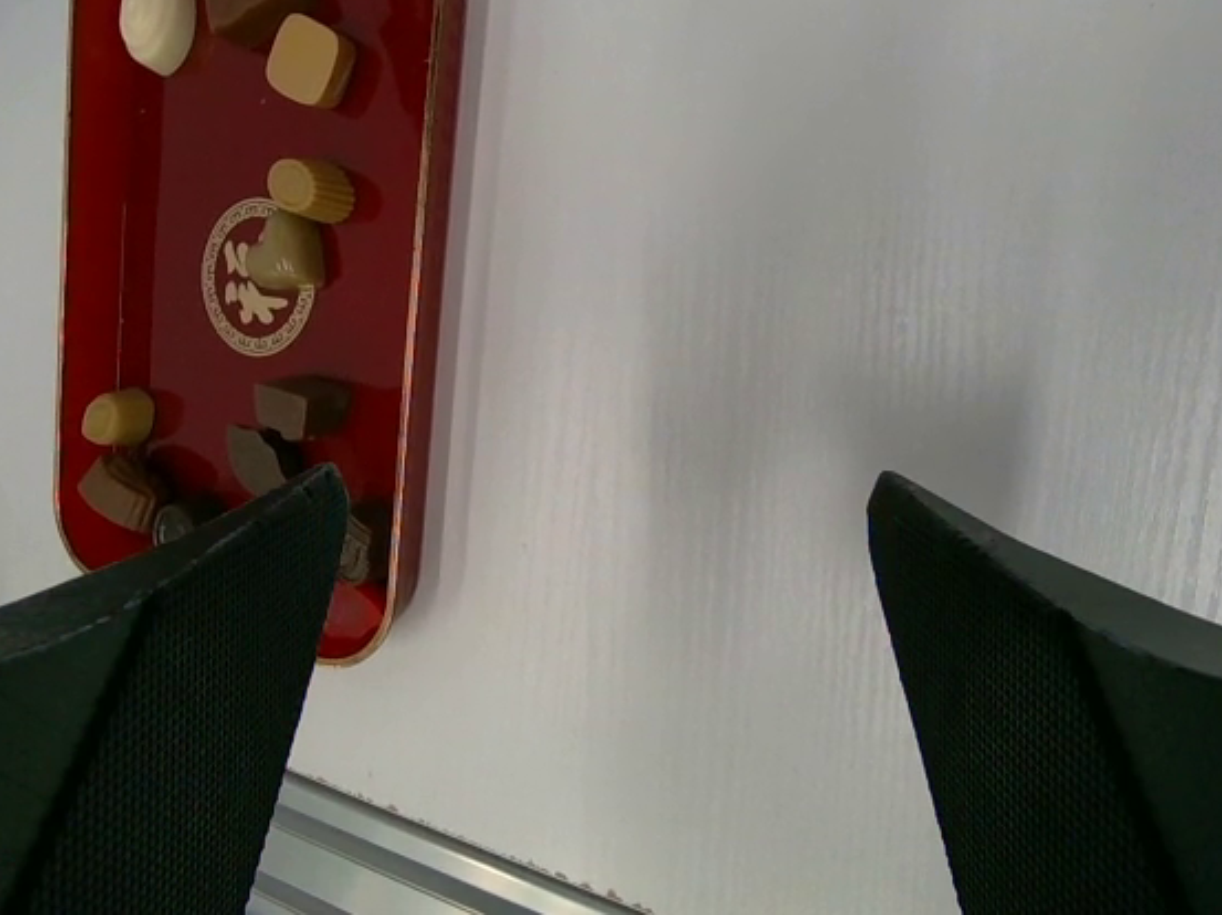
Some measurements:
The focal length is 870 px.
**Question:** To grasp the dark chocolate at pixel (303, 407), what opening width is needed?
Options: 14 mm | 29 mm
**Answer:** 29 mm

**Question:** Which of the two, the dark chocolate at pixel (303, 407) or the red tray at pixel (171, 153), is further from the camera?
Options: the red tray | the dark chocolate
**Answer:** the red tray

